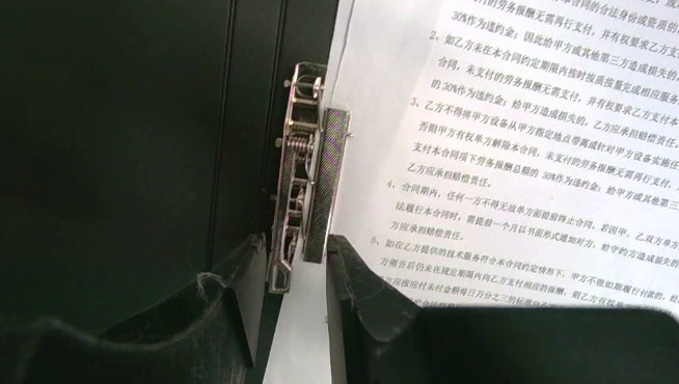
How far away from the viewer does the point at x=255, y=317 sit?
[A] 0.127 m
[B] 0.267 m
A
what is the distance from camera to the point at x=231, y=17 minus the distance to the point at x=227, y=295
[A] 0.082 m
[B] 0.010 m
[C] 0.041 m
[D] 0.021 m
A
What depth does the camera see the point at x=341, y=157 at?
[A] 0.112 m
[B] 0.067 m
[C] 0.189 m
C
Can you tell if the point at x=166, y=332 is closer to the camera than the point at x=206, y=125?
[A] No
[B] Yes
B
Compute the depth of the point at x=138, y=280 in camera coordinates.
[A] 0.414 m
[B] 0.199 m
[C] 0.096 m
B
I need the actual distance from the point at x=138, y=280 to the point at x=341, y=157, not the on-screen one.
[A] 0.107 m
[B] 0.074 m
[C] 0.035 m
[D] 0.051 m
A
